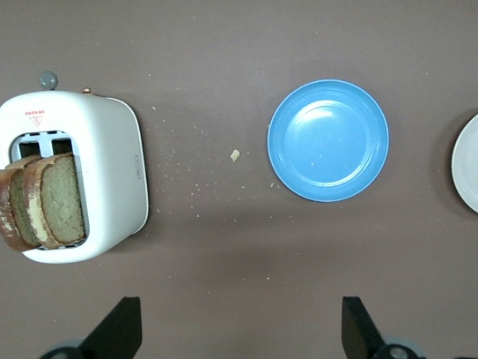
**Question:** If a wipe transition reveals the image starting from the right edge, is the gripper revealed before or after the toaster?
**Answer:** before

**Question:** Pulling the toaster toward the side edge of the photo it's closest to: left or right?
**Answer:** left

